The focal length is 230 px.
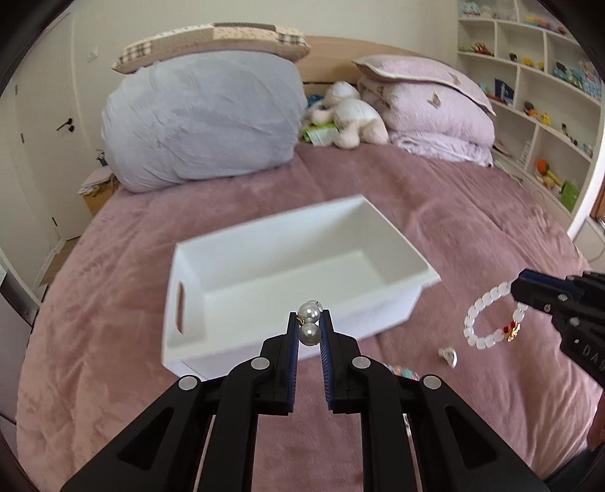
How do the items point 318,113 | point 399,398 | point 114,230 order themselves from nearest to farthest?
point 399,398 → point 114,230 → point 318,113

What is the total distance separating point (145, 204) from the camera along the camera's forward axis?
20.65 inches

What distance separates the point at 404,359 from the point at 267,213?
385 mm

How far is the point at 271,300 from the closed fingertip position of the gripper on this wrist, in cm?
21.1

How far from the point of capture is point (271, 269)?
35.7 cm

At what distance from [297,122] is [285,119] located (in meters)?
0.034

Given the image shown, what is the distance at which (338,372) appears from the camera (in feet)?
0.236

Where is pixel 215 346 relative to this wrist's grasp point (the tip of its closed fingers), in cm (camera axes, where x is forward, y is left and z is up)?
(5.1, 7.7, -3.9)

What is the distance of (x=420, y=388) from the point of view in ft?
0.196

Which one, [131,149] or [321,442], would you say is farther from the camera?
[131,149]

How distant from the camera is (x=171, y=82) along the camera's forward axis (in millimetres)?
372

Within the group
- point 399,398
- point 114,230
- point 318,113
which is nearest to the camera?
point 399,398

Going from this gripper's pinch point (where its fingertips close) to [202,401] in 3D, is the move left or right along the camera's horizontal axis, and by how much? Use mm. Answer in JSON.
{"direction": "left", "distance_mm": 32}

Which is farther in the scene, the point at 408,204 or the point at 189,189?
the point at 189,189

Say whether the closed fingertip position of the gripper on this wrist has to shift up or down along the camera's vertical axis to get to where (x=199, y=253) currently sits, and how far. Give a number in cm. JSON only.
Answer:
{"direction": "up", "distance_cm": 4.6}

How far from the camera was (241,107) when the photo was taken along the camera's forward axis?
0.450m

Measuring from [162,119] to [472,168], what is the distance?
111.4 cm

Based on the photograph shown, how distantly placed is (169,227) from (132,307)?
0.217 m

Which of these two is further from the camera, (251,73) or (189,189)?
(189,189)

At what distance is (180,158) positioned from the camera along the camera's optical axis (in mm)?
496

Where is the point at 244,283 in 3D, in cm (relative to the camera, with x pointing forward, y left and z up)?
(35.8, 9.5, -3.4)

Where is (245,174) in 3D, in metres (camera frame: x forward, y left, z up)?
(0.634, 0.175, 0.256)

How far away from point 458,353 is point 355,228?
0.786ft

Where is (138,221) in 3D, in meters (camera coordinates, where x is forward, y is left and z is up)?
(0.466, 0.415, 0.100)

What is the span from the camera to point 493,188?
638mm

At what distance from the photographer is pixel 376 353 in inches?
10.35

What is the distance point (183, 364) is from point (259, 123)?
0.528m
